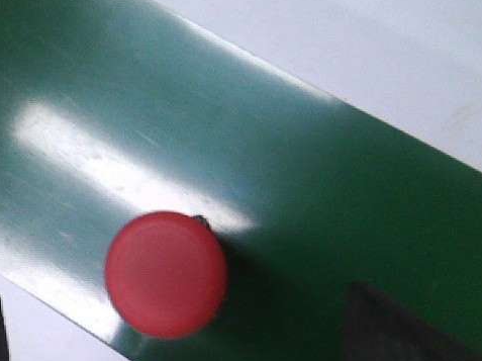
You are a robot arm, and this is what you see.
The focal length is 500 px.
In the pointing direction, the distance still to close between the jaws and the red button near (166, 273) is 0.029 meters.
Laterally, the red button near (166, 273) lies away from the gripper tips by 0.004 meters left.
